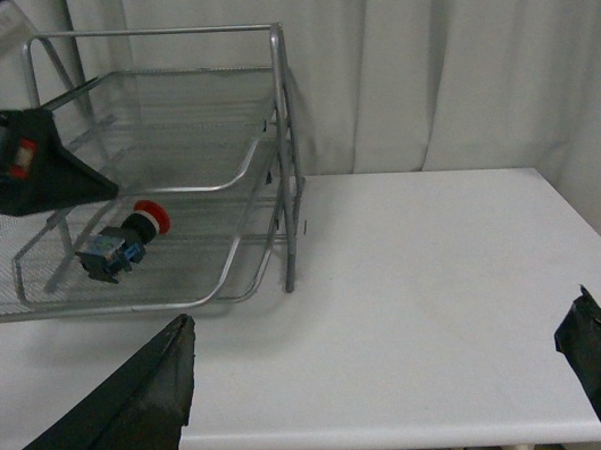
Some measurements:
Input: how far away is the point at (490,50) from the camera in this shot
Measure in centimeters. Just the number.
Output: 61.7
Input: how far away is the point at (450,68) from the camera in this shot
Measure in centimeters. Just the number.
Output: 63.0
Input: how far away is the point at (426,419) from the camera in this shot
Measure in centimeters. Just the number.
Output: 36.8
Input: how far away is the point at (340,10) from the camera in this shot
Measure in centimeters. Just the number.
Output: 60.7
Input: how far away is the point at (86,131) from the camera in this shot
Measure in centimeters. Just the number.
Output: 60.9
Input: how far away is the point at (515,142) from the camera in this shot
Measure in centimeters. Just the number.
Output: 70.3
